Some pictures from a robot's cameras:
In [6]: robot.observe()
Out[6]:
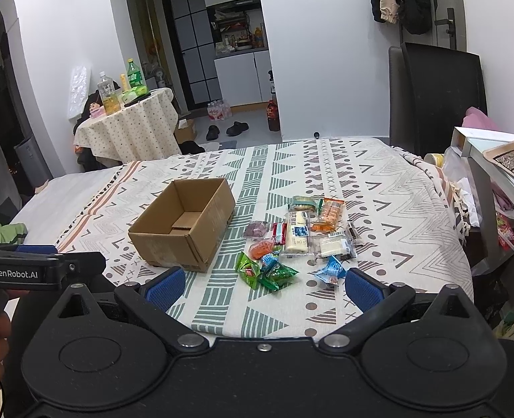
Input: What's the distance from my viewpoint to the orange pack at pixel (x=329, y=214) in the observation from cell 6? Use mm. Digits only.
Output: 512
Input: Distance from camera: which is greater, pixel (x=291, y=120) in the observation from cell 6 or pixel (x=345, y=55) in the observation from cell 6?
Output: pixel (x=291, y=120) in the observation from cell 6
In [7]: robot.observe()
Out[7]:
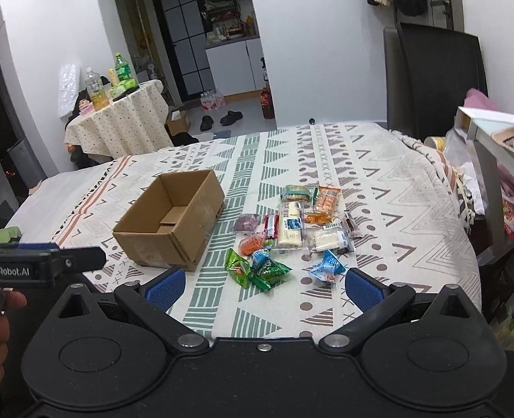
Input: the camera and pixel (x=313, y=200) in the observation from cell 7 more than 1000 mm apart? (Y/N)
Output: N
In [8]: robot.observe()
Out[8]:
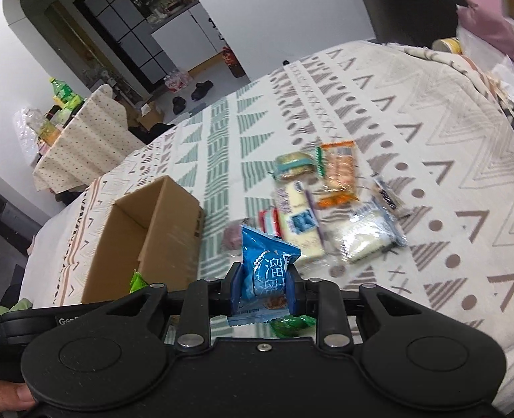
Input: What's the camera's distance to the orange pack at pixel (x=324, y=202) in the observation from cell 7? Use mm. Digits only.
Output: 481
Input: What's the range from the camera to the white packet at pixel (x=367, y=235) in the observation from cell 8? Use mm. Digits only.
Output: 237
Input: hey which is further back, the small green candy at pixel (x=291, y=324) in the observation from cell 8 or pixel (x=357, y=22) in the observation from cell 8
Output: pixel (x=357, y=22) in the observation from cell 8
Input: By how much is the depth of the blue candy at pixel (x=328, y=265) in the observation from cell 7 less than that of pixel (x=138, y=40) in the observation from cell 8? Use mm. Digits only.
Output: 2036
